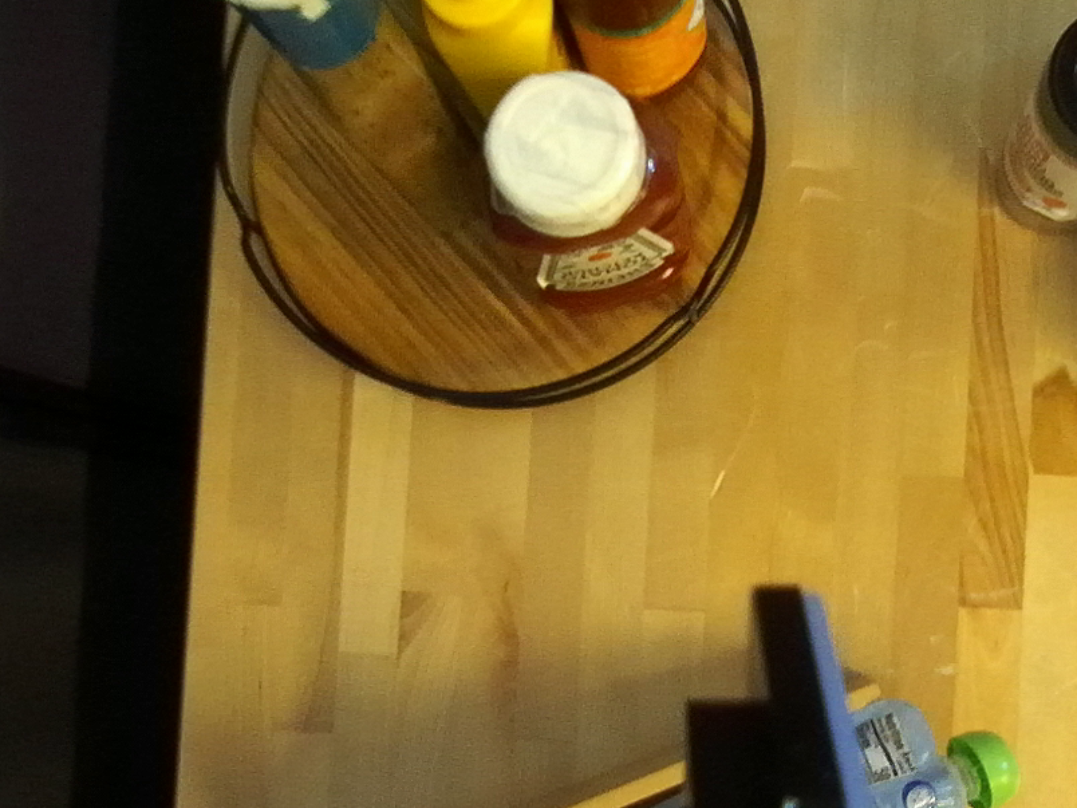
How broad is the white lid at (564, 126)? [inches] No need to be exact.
~2 inches.

